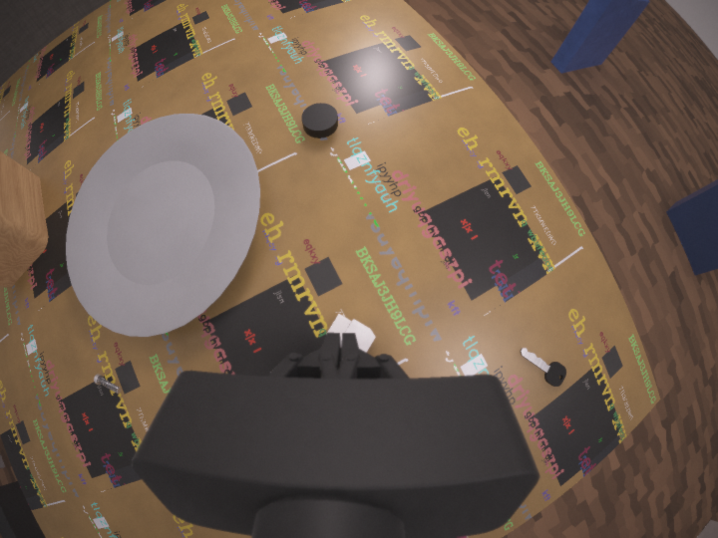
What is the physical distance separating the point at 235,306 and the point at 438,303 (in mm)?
152

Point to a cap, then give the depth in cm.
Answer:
[320,120], 26.8 cm

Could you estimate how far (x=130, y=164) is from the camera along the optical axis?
261mm

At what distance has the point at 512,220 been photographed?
0.266 metres

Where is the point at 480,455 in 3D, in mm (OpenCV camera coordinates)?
(36, 55, 86)

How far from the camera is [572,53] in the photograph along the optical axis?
113.4 centimetres

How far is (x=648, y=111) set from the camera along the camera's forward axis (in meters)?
1.273

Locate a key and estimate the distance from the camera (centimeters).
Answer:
(548, 370), 23.6 centimeters

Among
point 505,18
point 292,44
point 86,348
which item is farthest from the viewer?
point 505,18

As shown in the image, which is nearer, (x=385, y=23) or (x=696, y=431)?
(x=385, y=23)

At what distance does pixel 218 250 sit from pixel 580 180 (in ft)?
4.533

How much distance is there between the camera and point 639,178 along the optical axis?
1162 mm

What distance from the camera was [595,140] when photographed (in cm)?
119.1

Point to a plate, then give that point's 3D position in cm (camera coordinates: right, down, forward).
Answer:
(163, 224), at (-16.5, -3.7, 25.4)

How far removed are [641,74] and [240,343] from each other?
248.6 centimetres

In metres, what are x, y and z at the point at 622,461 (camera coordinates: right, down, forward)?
(1.027, 0.751, 0.898)

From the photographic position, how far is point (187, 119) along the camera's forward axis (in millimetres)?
262

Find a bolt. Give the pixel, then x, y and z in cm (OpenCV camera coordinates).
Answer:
(107, 384), at (-21.0, 9.6, 22.0)

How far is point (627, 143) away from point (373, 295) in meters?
1.708

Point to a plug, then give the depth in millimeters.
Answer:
(356, 327), 235 millimeters

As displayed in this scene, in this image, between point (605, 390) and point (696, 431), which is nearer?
point (605, 390)

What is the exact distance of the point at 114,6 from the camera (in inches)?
13.41
